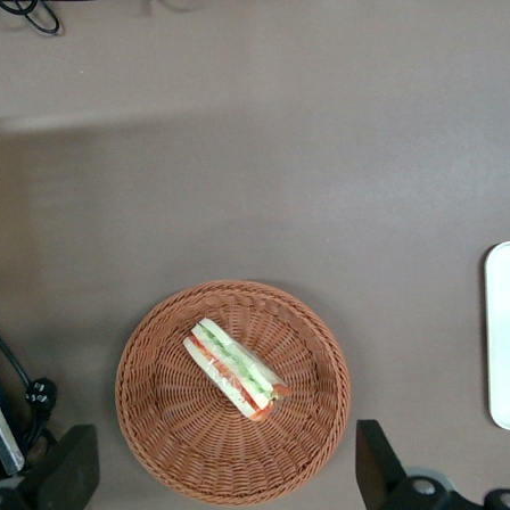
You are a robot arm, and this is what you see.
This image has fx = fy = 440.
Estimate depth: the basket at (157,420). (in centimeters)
I'd say 58.7 centimeters.
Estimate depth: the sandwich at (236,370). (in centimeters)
I'd say 50.9 centimeters.
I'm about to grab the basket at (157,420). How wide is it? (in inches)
Looks like 11.4 inches.
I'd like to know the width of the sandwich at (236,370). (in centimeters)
I'd estimate 5.3 centimeters.
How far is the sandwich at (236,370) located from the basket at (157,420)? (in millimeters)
Straight line: 161 millimeters.
